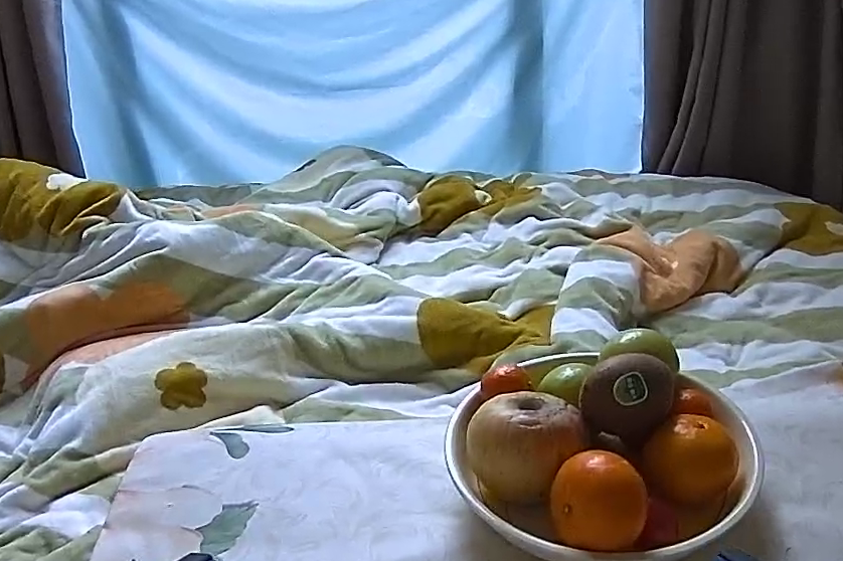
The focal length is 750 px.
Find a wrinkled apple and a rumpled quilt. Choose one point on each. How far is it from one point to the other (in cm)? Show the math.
Wrinkled apple: pixel (525, 446), depth ≈ 40.9 cm
Rumpled quilt: pixel (62, 331), depth ≈ 91.0 cm
Difference in the image plane ≈ 58.5 cm
Depth difference = 91.0 - 40.9 = 50.1 cm
Distance = √(difference in the image plane² + depth difference²) = √(58.5² + 50.1²) = 77.0 cm
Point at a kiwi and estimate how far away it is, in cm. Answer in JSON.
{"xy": [628, 398], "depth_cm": 42.3}
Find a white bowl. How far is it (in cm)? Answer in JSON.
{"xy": [751, 482], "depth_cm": 41.8}
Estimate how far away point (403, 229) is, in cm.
122.7
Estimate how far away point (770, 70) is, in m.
1.380
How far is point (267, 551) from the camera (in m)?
0.429
